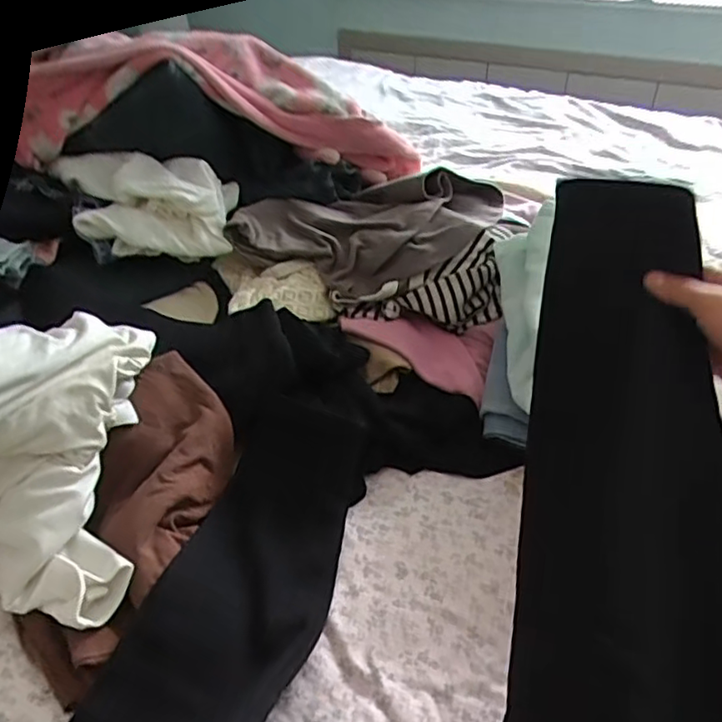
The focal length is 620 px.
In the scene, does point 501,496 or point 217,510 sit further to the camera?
point 501,496

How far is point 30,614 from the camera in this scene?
1.541 ft

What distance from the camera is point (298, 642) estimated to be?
434 mm

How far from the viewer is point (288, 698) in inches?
17.36

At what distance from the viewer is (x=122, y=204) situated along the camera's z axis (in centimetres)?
78.5

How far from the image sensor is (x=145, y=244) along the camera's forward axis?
74.5 centimetres

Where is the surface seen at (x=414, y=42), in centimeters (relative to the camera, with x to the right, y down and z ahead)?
(22.1, -130.5, 253.2)

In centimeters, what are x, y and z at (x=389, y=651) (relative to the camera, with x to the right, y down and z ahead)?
(2.2, 22.1, 46.8)

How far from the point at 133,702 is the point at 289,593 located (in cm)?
13.0

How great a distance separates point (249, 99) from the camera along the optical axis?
2.738 ft

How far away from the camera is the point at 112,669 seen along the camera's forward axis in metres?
0.431

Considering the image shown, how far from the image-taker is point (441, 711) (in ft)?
1.421

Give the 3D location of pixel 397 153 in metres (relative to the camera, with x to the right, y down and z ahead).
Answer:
(0.056, -0.319, 0.951)

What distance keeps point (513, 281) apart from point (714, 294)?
0.961 ft

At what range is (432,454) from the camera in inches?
24.90

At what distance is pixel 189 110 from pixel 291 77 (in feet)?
0.508

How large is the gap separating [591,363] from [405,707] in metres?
0.339

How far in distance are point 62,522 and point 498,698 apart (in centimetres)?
36.0

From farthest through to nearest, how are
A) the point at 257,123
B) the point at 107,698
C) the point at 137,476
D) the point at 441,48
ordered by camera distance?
the point at 441,48
the point at 257,123
the point at 137,476
the point at 107,698

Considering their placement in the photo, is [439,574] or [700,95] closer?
[439,574]

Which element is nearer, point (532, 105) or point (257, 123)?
point (257, 123)

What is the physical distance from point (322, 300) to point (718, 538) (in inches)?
19.49

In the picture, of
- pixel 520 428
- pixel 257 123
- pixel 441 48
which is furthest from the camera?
pixel 441 48
